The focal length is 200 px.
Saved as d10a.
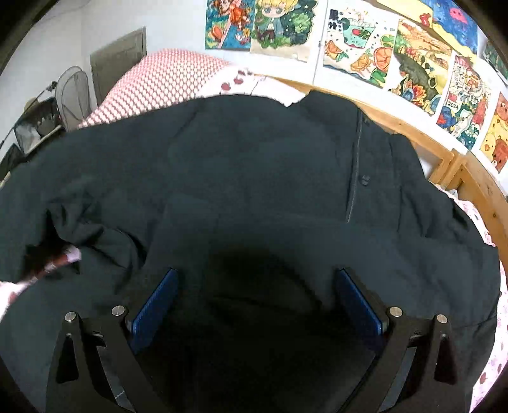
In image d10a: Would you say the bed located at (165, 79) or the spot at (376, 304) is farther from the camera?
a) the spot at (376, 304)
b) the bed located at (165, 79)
b
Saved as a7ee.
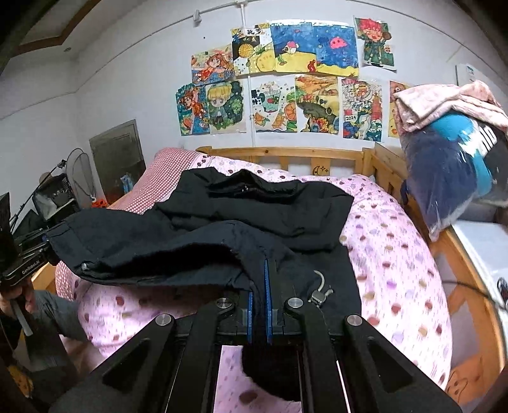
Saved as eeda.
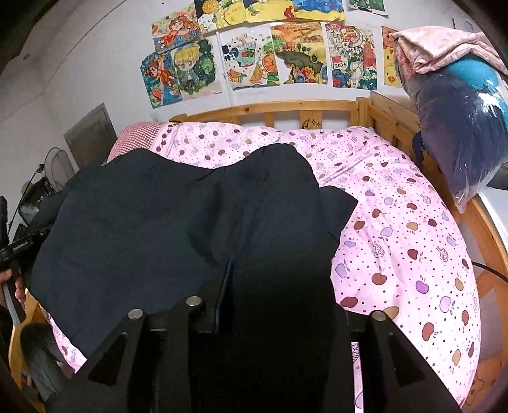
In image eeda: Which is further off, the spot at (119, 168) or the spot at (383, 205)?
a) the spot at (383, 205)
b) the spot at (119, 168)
a
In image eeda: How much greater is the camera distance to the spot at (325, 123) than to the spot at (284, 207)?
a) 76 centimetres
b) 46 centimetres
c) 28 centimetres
a
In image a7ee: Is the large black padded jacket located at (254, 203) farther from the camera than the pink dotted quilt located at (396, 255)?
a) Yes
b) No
a
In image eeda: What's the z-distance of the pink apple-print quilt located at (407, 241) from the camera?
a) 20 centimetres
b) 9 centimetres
a
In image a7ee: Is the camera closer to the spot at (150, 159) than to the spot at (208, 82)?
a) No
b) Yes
a
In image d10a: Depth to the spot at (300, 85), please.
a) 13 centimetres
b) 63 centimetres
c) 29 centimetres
b
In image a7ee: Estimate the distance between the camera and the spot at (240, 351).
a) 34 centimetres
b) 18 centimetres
b
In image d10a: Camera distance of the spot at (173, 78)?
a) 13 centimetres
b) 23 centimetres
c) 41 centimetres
b
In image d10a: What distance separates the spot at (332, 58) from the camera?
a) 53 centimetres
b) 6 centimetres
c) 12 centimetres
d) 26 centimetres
a
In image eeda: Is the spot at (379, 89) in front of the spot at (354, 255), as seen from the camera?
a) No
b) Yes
a
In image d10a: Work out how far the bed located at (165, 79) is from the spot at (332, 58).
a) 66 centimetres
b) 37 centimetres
a
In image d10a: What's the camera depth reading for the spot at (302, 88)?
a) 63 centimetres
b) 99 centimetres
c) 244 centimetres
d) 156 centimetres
a
